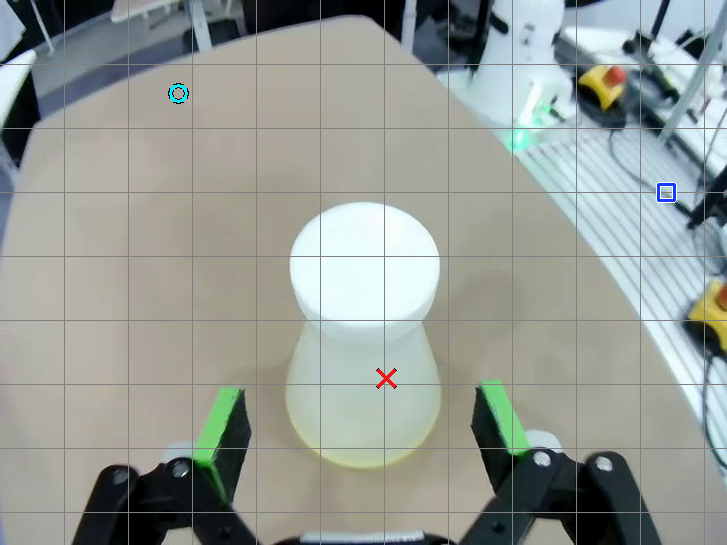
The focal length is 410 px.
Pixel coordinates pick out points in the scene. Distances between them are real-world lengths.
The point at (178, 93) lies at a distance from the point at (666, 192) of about 81.5cm.
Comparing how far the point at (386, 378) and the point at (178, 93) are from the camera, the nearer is the point at (386, 378).
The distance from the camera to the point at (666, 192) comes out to 58.8cm.
